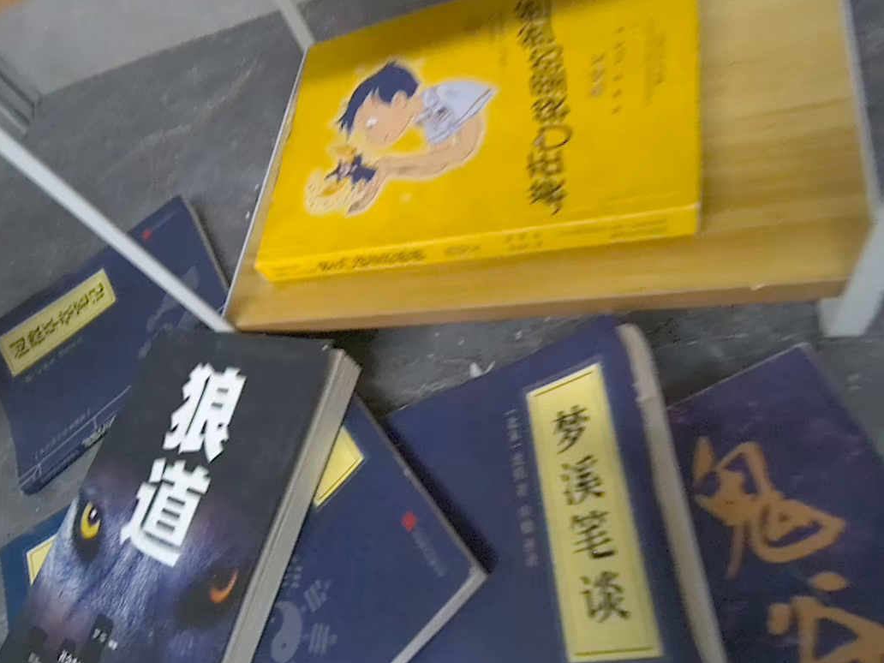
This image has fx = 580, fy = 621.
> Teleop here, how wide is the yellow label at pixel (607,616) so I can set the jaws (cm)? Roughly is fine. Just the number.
3
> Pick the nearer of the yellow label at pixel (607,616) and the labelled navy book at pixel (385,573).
yellow label
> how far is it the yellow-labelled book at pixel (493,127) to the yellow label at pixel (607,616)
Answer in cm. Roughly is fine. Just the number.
20
